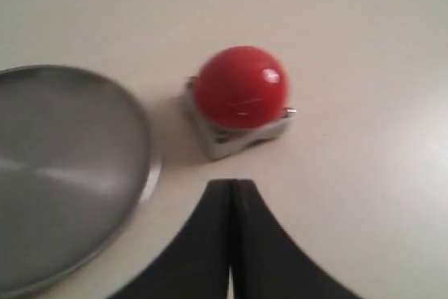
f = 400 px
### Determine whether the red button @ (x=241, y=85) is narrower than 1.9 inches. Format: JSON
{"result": false}

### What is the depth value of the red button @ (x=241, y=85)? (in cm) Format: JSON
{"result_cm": 33.5}

